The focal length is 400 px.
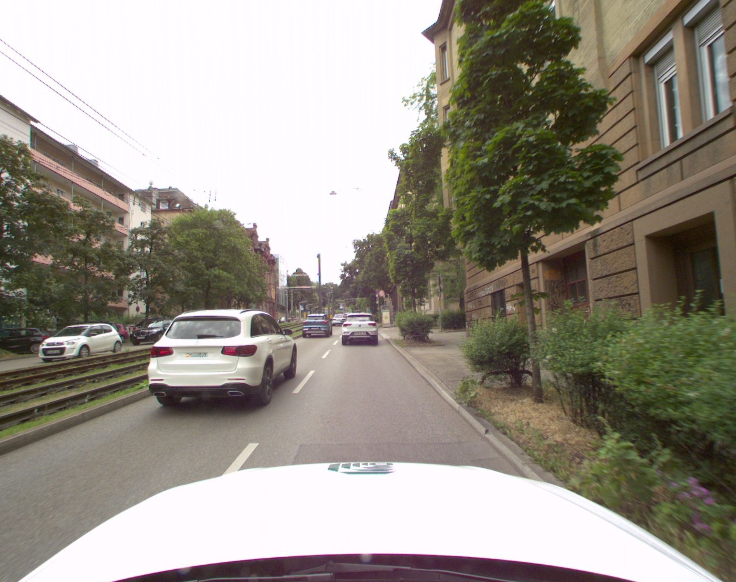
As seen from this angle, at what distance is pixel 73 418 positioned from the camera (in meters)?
5.37

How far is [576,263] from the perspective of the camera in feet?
35.2

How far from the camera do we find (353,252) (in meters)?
46.7

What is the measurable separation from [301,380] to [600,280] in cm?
680

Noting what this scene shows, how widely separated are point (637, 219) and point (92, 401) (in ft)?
33.0

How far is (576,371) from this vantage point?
145 inches

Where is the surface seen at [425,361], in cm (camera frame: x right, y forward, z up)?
(154, 1080, -191)

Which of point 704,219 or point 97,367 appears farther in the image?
point 97,367

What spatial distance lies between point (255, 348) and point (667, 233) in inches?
283

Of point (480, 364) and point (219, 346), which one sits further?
point (480, 364)

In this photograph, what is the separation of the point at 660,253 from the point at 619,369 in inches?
218

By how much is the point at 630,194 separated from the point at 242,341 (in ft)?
24.7

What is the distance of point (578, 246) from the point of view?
10035mm

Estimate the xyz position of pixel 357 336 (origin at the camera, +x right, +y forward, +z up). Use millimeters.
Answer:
(-527, 18320, -2117)

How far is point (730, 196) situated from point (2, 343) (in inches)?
1098

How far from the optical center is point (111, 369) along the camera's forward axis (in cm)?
1164

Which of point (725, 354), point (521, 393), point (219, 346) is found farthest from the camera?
point (521, 393)

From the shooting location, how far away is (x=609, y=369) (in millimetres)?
2893

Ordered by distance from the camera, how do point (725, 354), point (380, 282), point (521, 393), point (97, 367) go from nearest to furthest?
point (725, 354)
point (521, 393)
point (97, 367)
point (380, 282)

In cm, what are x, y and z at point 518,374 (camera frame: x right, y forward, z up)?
(231, 621, -129)

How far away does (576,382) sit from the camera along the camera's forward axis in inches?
156

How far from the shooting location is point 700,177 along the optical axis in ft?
20.0

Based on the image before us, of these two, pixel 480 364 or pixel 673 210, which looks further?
pixel 673 210
